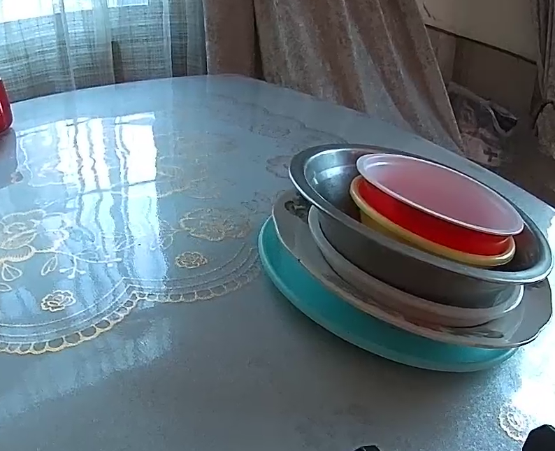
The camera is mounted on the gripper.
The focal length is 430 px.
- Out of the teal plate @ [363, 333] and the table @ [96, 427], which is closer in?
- the table
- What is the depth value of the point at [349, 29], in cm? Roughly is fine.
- 114 cm
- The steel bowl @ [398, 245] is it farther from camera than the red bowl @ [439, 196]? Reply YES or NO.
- NO
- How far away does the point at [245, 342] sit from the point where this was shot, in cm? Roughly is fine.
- 22 cm
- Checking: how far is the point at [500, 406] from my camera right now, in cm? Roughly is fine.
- 21 cm
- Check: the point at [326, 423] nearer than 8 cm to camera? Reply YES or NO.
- NO
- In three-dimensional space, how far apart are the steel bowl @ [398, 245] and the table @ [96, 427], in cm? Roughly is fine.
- 16 cm
